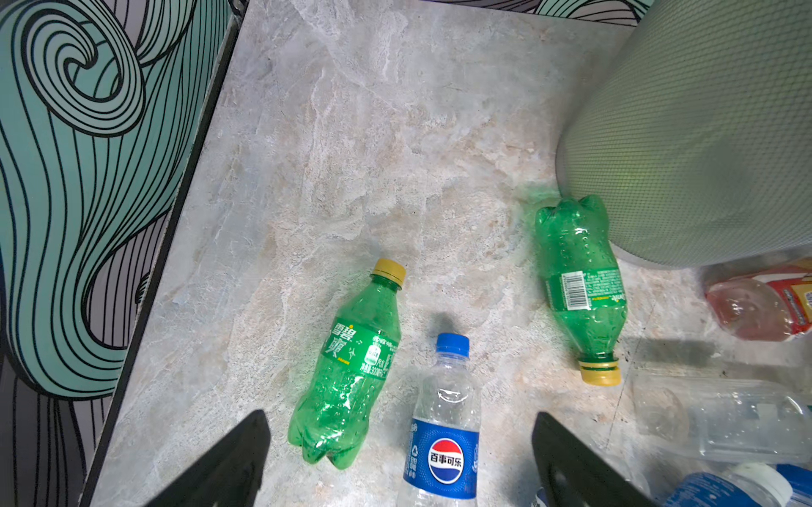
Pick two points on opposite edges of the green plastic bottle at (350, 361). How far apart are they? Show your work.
Actual size ≈ 5.7 cm
Opposite edges: (321, 349), (386, 377)
Apparent size = √((386 − 321)² + (377 − 349)²) = 71 px
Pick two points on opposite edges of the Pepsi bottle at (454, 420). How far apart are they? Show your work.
Actual size ≈ 5.4 cm
Opposite edges: (412, 419), (480, 422)
Apparent size = √((480 − 412)² + (422 − 419)²) = 68 px
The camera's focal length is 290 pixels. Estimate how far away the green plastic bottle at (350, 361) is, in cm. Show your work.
Depth = focal length × actual size ÷ apparent size = 290 × 5.7 ÷ 71 = 23.3 cm
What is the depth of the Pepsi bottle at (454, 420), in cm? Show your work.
Depth = focal length × actual size ÷ apparent size = 290 × 5.4 ÷ 68 = 23.0 cm
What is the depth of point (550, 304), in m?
0.301
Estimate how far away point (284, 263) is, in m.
0.303
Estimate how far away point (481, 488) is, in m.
0.257
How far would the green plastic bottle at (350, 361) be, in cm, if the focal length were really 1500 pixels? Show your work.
Depth = focal length × actual size ÷ apparent size = 1500 × 5.7 ÷ 71 = 120.4 cm
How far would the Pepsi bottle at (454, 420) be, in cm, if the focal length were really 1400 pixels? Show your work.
Depth = focal length × actual size ÷ apparent size = 1400 × 5.4 ÷ 68 = 111.2 cm
